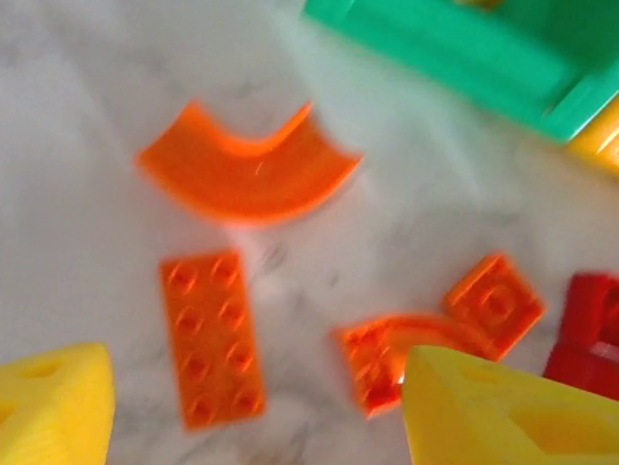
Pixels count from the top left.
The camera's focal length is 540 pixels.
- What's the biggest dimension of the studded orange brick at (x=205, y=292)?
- About 6.1 centimeters.
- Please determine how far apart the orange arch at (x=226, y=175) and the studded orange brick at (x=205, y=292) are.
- About 4.5 centimeters.
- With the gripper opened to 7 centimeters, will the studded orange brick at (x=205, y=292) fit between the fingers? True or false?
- True.
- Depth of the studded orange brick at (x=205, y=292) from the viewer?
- About 20.1 centimeters.
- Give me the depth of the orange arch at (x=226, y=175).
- About 20.7 centimeters.
